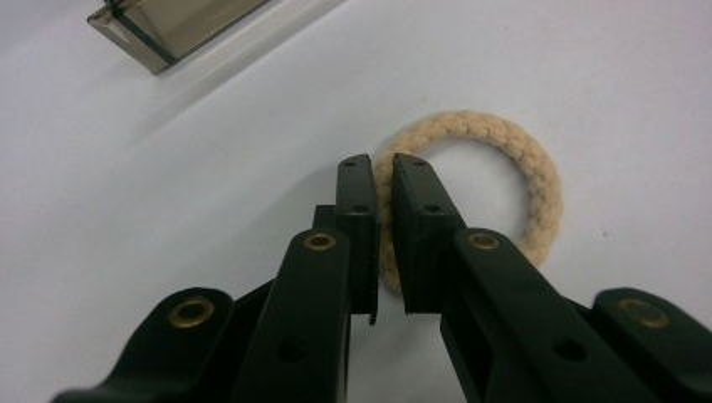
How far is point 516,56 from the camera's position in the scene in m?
0.115

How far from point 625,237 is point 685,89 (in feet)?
0.166

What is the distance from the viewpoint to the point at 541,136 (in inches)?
4.42

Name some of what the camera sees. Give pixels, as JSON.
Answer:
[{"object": "beige rope ring", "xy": [519, 158]}]

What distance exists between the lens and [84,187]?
115 millimetres

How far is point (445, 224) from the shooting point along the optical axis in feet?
0.249

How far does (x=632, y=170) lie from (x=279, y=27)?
119mm

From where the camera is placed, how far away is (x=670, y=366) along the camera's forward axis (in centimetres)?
4.8

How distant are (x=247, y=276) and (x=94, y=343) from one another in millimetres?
51

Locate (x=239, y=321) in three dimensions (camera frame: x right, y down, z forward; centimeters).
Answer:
(-2.0, 2.1, 6.3)

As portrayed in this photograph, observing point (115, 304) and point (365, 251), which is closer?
point (365, 251)

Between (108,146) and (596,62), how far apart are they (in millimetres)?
158

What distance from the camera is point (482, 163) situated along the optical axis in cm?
11.2

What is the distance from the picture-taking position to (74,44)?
121mm

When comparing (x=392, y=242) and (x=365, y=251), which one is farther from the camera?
(x=392, y=242)

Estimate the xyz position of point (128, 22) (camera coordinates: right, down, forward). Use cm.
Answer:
(-5.8, -4.6, 9.2)

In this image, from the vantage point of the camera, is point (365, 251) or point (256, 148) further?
point (256, 148)

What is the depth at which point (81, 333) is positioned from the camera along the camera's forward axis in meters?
0.110
